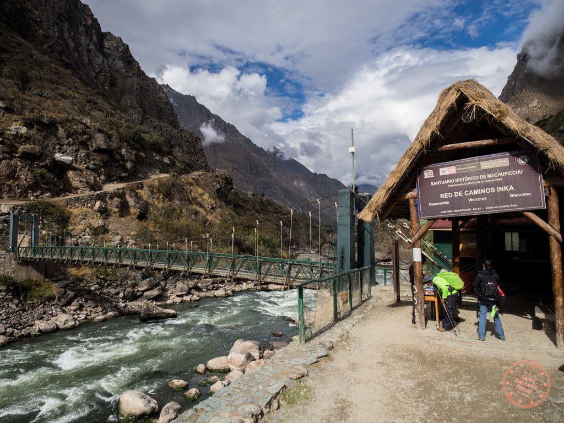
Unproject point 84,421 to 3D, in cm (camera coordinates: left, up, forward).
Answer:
(373, -396, 586)

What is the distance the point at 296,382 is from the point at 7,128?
97.3 feet

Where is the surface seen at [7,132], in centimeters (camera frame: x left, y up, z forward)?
(2029, 585, 2302)

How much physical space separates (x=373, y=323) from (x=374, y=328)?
1.13 ft

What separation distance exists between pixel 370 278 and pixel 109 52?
202 feet

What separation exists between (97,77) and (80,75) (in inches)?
244

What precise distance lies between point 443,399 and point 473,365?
1.06 m

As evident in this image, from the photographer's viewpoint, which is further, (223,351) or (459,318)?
(223,351)

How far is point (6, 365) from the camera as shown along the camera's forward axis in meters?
8.66

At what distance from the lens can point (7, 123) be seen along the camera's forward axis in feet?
78.6

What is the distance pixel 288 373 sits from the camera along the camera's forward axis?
3.98m

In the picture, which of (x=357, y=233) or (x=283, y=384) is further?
(x=357, y=233)

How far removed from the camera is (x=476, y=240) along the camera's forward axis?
8.04m

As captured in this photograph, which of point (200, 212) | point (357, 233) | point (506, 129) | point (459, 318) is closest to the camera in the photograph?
point (506, 129)

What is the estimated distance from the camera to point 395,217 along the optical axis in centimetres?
839

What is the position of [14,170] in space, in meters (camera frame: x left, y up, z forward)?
(19.58, 3.00, 22.70)

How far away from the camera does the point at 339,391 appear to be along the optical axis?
11.7ft

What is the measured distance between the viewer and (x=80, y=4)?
50031 millimetres

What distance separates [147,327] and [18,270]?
950 cm

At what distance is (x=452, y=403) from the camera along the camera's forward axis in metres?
3.17

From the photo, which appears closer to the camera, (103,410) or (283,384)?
(283,384)

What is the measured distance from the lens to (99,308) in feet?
46.1

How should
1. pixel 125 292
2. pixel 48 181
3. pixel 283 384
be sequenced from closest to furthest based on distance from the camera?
1. pixel 283 384
2. pixel 125 292
3. pixel 48 181
